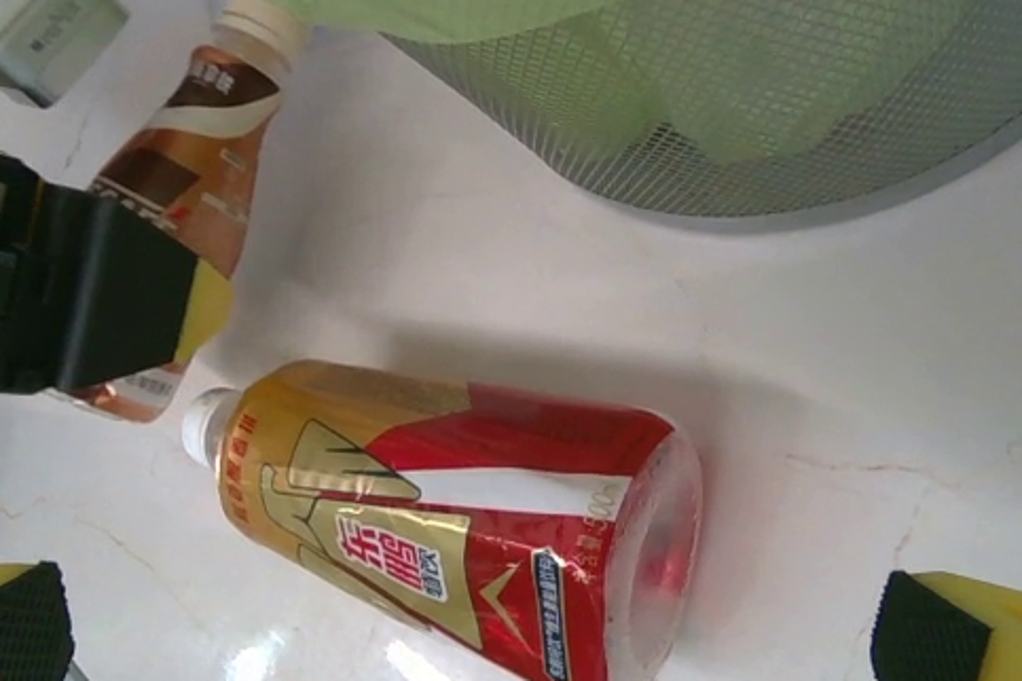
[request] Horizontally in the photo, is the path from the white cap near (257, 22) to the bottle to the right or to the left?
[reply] right
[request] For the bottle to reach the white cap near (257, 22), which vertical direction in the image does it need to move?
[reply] up
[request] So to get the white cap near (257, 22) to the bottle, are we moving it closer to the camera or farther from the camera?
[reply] closer
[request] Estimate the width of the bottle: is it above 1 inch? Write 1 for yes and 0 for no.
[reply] 1
